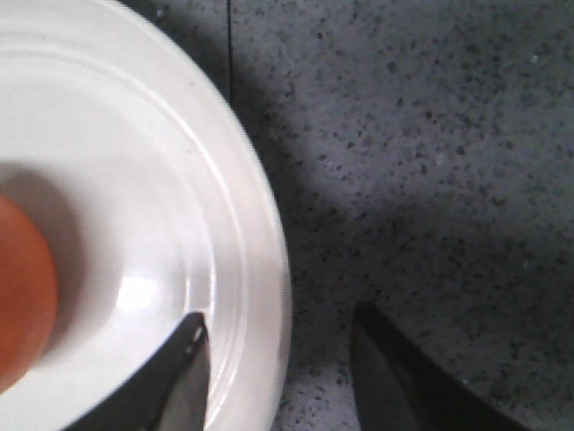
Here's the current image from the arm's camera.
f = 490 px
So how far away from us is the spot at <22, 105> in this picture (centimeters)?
18

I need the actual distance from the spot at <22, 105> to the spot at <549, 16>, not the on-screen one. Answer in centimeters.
18

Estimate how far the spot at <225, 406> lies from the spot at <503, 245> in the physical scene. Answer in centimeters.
10

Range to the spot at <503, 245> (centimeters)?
16

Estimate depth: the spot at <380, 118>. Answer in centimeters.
16

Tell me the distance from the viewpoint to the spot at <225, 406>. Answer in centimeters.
16

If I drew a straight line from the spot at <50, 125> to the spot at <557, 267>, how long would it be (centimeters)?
18

